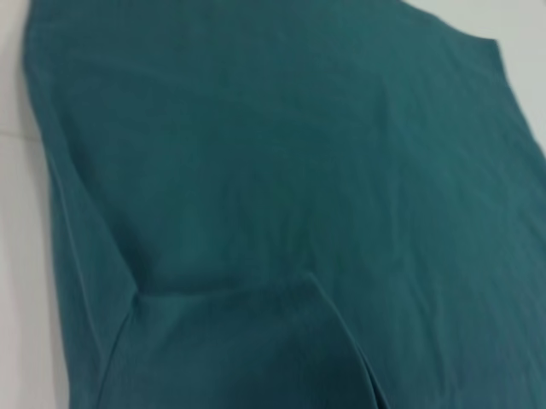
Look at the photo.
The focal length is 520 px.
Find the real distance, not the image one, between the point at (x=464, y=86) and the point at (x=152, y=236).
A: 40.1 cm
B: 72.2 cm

A: 40.1 cm

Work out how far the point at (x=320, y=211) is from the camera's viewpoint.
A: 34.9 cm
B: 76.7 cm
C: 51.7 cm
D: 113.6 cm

A: 34.9 cm

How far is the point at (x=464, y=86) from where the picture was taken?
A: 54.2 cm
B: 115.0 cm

A: 54.2 cm

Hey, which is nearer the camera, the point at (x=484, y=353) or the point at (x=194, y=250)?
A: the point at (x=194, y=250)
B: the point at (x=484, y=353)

A: the point at (x=194, y=250)

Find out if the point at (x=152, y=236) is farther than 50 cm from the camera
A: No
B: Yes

A: No

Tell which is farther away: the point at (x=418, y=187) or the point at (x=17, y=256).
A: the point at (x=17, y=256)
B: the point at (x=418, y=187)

B: the point at (x=418, y=187)

